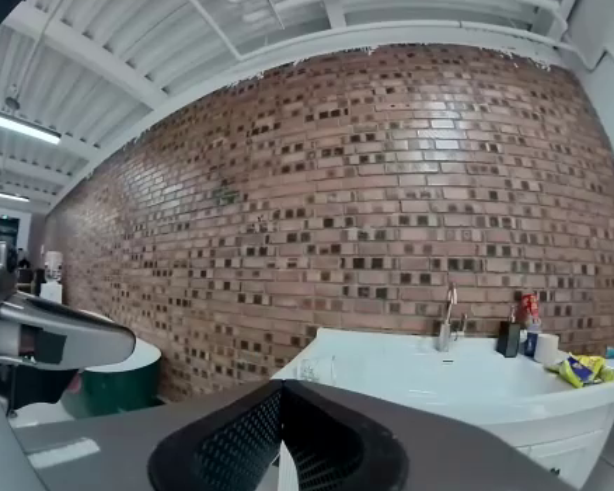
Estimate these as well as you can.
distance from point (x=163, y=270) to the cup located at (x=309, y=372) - 1267 millimetres
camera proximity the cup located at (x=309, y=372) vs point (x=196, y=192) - the cup located at (x=309, y=372)
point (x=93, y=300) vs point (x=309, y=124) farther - point (x=93, y=300)
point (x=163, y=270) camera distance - 1228 millimetres
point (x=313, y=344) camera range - 725 millimetres
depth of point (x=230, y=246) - 1097 millimetres
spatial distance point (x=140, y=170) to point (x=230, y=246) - 1363 millimetres
